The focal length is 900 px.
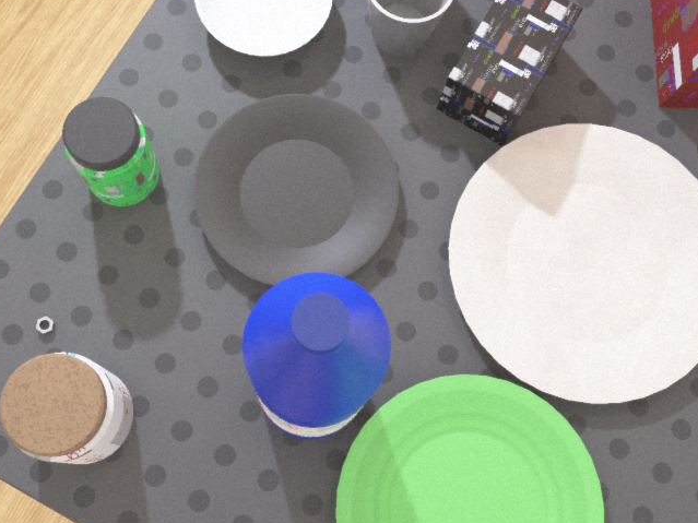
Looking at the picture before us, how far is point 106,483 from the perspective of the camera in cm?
73.1

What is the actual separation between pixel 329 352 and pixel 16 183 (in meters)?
1.35

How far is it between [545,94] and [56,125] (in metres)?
1.13

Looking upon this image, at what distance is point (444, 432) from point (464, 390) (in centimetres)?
4.0

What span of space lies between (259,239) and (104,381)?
0.19 metres

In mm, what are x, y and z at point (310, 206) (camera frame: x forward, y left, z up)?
(792, 34, 48)

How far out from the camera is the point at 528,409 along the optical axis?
0.75 meters

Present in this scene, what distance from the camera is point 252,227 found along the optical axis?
78.5cm

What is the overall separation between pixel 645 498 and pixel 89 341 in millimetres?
483

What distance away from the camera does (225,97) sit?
2.680 feet

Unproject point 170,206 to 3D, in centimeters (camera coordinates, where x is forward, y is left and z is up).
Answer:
(78.9, 15.6, 4.8)

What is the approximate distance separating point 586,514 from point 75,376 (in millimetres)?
415

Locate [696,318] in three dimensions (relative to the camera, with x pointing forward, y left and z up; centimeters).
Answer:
(77.9, -30.1, -4.9)

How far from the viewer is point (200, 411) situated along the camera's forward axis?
74.9cm

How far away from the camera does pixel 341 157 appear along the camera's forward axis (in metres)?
0.80

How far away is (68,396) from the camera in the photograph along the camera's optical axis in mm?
640

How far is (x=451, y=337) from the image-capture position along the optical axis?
0.78 metres

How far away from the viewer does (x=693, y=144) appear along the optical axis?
2.730ft
